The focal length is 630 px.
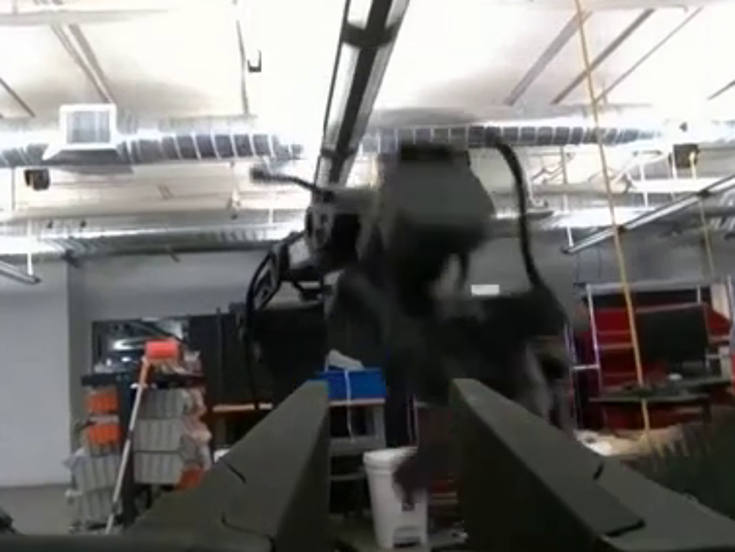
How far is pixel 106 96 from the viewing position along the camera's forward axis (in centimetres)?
350.6

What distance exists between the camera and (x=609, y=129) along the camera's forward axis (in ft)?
13.224

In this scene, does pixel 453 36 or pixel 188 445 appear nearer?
pixel 188 445

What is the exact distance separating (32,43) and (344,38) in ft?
6.146

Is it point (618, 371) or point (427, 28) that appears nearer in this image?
point (427, 28)

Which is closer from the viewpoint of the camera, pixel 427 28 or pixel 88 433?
pixel 88 433

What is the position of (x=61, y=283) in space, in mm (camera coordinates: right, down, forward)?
(-2481, 63, 4929)

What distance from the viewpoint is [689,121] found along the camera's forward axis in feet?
13.254

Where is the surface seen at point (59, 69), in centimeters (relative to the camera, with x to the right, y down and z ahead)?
(-163.2, -109.3, 324.5)

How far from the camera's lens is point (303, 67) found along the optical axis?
134.60 inches

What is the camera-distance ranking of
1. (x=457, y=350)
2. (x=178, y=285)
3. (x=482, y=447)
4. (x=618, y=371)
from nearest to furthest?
(x=482, y=447) < (x=457, y=350) < (x=618, y=371) < (x=178, y=285)

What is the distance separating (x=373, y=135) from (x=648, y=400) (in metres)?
2.127

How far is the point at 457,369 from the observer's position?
0.373 m

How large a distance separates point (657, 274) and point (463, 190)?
198.08 inches

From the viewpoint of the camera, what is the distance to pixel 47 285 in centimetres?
491.4

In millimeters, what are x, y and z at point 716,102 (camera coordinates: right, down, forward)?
(2159, -1075, 4077)

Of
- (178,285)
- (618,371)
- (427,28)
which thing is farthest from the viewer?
(178,285)

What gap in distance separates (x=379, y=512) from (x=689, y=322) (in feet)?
6.875

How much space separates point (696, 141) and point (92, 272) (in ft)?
14.459

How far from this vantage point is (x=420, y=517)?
3.795m

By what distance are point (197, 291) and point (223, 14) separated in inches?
102.11

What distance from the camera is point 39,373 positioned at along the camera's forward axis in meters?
4.749

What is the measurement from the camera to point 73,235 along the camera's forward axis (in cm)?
463.9
